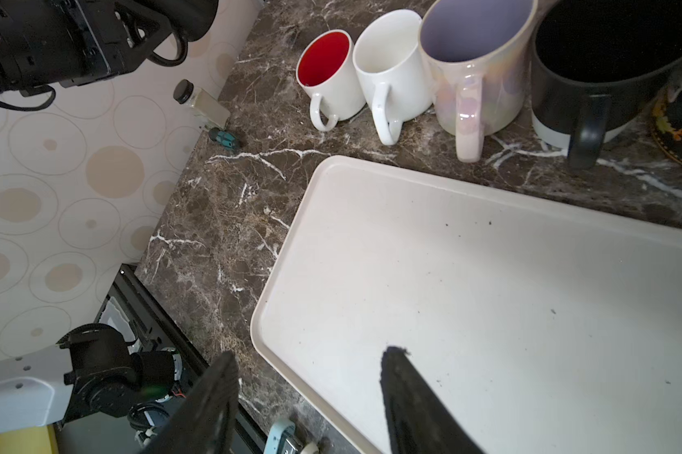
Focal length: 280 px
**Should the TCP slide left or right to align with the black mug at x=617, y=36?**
right

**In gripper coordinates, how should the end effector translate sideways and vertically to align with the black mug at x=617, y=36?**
right 243 millimeters, up 103 millimeters

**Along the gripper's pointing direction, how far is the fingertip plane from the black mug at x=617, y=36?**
roughly 183 millimeters

